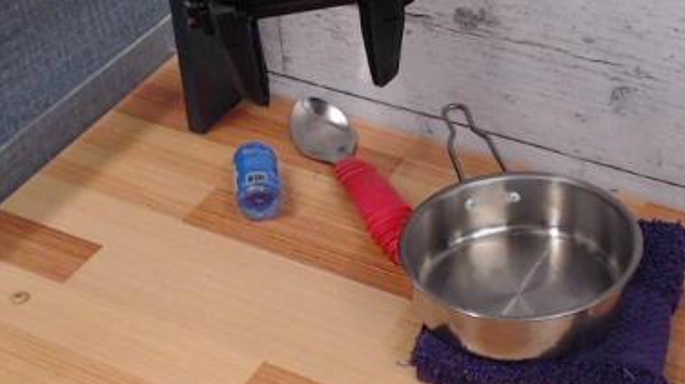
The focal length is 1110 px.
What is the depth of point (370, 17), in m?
0.46
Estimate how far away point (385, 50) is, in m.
0.48
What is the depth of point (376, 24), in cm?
46.6
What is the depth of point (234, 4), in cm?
45.2
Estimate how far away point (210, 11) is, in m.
0.46
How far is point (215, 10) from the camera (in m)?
0.45
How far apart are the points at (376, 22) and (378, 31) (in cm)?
0.5
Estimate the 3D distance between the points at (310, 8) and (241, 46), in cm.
3.3
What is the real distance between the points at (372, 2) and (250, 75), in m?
0.06
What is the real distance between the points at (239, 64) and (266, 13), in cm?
2.4
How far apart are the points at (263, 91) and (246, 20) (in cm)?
3.7
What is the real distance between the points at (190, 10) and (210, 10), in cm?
0.8
